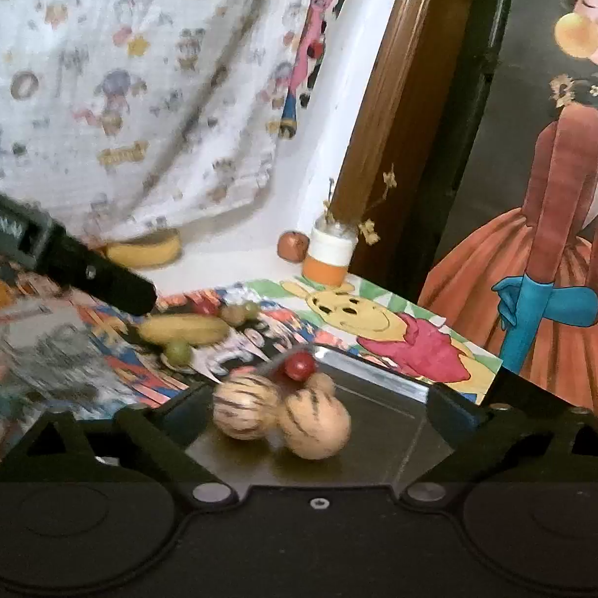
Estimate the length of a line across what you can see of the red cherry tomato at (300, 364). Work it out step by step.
Physical span ≈ 3.1 cm
Edges: (288, 377), (310, 355)
Span in the image = sqrt((310 - 288)^2 + (377 - 355)^2) = 31 px
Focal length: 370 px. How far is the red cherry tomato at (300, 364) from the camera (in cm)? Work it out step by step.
Depth = focal length * physical span / span in the image = 370 * 3.1 / 31 = 37.0 cm
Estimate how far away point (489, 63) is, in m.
0.667
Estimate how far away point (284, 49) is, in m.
0.505
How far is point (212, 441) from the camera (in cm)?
25.3
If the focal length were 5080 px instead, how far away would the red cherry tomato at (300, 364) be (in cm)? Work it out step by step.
Depth = focal length * physical span / span in the image = 5080 * 3.1 / 31 = 508.0 cm
